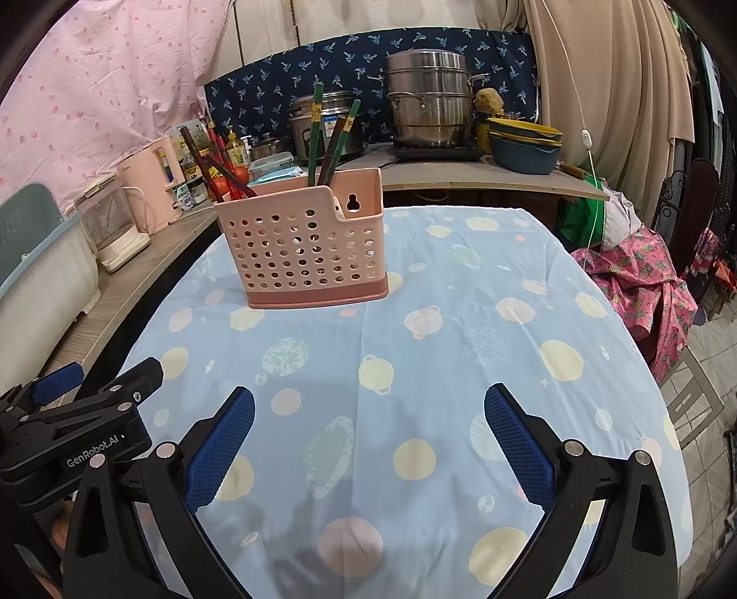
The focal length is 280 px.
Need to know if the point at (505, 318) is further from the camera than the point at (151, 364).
Yep.

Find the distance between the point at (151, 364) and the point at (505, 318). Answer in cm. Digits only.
32.7

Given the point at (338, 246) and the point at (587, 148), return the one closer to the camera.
point at (338, 246)

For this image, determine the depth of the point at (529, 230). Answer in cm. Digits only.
45.7

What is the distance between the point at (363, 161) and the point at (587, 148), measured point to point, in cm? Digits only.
73.7

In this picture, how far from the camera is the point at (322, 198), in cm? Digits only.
26.5

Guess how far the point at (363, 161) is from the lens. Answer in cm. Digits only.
85.0

